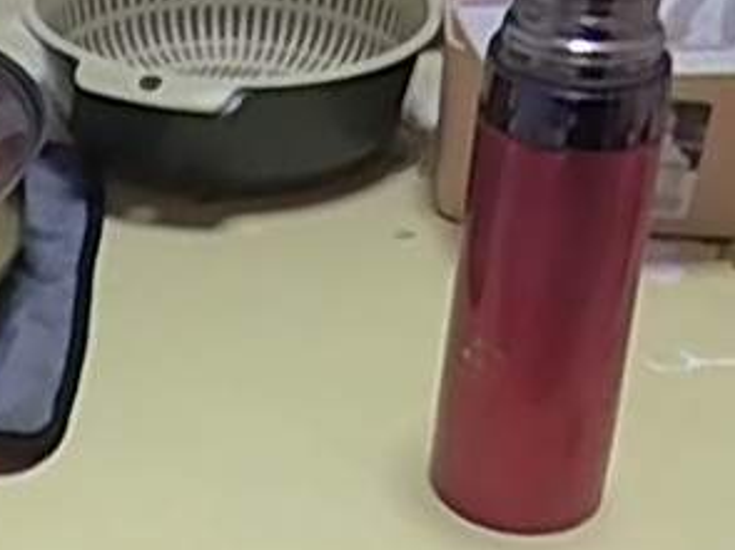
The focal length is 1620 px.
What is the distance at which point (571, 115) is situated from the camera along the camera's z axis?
545 millimetres

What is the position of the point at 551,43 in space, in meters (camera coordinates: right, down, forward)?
(0.060, -0.076, 0.539)

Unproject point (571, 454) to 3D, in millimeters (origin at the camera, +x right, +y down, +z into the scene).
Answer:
(78, 69, 636)

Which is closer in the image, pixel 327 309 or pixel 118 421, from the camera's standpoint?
pixel 118 421

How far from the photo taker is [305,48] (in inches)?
39.09

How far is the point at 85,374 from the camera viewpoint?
68.8 cm

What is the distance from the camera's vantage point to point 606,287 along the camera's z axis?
60.6cm

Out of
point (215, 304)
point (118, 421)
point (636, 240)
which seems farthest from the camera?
point (215, 304)

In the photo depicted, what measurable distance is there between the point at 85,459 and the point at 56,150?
0.262m

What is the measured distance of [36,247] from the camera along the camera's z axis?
2.531 ft

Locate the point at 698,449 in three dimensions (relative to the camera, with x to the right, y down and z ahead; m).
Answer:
(0.135, 0.072, 0.682)

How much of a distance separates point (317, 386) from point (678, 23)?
0.258 metres

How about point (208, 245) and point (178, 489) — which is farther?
point (208, 245)

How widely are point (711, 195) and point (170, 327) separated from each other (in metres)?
0.336

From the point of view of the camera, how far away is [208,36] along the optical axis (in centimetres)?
98.9

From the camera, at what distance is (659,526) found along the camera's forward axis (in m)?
0.629

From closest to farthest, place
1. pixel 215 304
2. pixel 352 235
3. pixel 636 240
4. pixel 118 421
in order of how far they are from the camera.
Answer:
pixel 636 240, pixel 118 421, pixel 215 304, pixel 352 235

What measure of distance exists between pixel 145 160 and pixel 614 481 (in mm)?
326

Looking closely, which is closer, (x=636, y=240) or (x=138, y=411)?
(x=636, y=240)

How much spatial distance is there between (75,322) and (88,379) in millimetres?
43

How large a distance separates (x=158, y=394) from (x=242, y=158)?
0.597 feet

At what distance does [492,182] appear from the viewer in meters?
0.568

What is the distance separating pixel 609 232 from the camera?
0.588 meters
